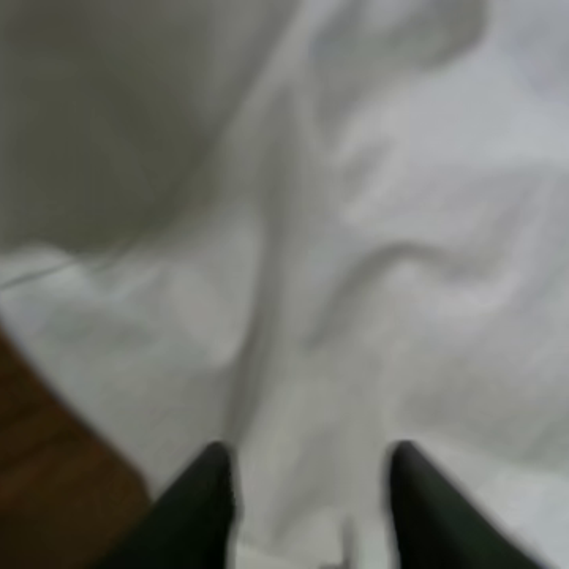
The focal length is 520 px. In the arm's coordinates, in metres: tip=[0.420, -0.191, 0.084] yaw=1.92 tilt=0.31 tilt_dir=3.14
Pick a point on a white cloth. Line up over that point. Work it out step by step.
White cloth: at (342, 226)
Spot straight below the gripper: (280, 337)
Gap right in the picture ≈ 0.022 m
Gap up in the picture ≈ 0.040 m
Picture right, in the arm's axes = (cos(yaw), sin(yaw)) = (cos(1.92), sin(1.92)) = (-0.342, 0.940)
Picture up, in the arm's axes = (-sin(yaw), cos(yaw)) = (-0.940, -0.342)
Move = gap right * picture right + gap up * picture up = 0.022 * (-0.342, 0.940) + 0.040 * (-0.940, -0.342) = (-0.045, 0.007) m
Goal = tip + move = (0.420, -0.191) + (-0.045, 0.007) = (0.375, -0.184) m
Distance to move = sqrt((-0.045)^2 + 0.007^2) = 0.046 m
Lined up before the move (within 0.02 m)? 0.046 >= 0.02, so no
